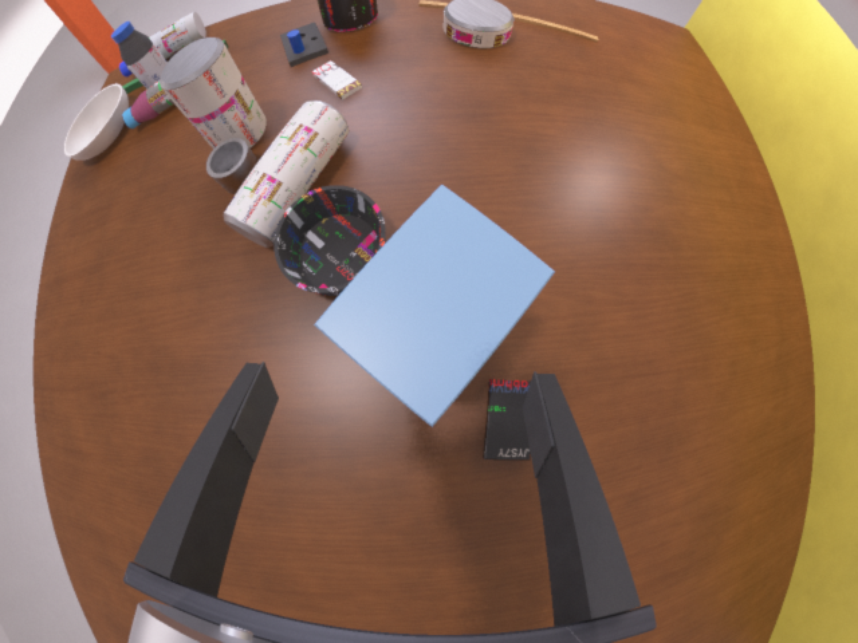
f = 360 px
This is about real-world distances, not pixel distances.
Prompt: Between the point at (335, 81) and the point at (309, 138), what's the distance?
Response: 12.3 centimetres

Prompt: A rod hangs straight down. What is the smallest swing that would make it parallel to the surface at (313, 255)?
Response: 90 deg

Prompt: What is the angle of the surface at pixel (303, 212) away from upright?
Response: 8 deg

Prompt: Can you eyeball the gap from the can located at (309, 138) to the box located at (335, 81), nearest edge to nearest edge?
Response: 4.4 centimetres

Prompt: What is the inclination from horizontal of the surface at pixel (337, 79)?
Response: 1 deg

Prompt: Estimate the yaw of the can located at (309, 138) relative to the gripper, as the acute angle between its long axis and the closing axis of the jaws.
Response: 65 deg

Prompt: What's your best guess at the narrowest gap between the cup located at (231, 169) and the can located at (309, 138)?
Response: 1.6 centimetres

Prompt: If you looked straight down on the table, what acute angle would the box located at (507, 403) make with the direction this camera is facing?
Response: 0 deg

